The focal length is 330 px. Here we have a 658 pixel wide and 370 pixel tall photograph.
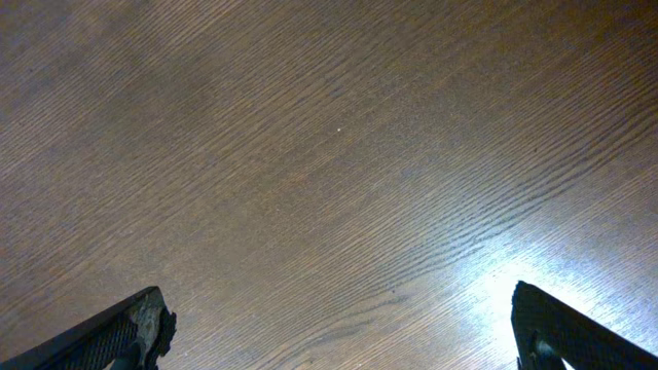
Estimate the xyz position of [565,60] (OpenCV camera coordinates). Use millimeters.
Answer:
(192, -99, 264)

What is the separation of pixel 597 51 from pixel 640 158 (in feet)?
0.309

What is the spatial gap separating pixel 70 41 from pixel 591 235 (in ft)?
1.484

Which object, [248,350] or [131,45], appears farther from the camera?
[248,350]

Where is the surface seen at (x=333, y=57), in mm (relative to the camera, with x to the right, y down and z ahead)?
(6, -100, 263)

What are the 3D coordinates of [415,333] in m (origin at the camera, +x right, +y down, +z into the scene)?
(0.076, 0.128, 0.283)

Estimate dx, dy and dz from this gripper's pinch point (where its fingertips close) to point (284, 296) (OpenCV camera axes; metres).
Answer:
(-0.035, 0.060, 0.185)

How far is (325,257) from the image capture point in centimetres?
27.7

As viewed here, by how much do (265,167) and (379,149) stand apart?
9.3 cm

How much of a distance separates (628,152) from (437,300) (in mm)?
198

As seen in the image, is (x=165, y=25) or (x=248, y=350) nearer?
(x=165, y=25)

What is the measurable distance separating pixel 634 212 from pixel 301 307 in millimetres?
288

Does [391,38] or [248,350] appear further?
[248,350]

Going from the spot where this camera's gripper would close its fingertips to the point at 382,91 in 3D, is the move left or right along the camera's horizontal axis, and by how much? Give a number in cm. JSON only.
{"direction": "right", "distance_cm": 4.6}

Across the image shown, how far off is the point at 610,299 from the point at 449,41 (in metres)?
0.256

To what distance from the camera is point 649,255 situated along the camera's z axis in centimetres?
27.7

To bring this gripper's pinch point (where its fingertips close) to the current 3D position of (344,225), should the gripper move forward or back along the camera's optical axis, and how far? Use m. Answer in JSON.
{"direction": "forward", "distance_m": 0.180}

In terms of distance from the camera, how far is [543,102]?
0.266 meters

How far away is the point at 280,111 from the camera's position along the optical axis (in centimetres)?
26.7

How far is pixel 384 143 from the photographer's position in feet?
0.882

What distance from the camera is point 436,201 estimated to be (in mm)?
273

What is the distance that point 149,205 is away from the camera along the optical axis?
27.2 centimetres

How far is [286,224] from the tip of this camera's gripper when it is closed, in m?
0.182

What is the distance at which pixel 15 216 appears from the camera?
273mm

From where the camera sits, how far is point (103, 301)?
10.99 inches
